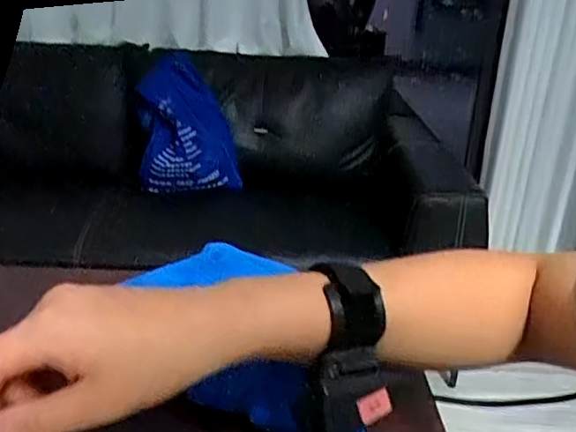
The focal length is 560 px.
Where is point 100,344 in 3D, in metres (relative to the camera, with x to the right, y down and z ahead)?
(-0.087, 0.059, 0.261)

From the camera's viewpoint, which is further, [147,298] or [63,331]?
[147,298]

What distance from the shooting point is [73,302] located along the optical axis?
0.27m

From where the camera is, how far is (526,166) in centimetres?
241.3

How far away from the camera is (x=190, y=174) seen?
163.9 centimetres

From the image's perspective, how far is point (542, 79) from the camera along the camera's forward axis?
2.06 m

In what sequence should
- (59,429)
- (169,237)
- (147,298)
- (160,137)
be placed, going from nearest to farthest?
(59,429)
(147,298)
(160,137)
(169,237)

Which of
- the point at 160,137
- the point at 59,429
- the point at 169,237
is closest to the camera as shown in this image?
the point at 59,429

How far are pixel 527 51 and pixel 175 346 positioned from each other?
5.883ft

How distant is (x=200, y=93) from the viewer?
63.26 inches

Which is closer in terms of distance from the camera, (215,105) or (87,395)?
(87,395)

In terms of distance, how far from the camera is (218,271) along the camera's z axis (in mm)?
460

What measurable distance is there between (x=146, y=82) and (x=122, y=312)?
4.612 ft

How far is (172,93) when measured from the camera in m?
1.59

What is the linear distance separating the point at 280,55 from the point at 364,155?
432 millimetres

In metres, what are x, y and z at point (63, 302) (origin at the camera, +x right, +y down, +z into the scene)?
(-0.107, 0.041, 0.268)

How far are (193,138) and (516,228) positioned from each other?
169.3 cm

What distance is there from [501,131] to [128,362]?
6.853 ft

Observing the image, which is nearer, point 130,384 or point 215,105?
point 130,384

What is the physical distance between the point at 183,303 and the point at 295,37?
154.0 cm

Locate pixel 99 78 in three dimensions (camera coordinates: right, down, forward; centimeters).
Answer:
(-53.1, -38.6, 158.5)

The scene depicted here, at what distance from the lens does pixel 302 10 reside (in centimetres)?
160.9

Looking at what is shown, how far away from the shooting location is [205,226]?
5.869 feet
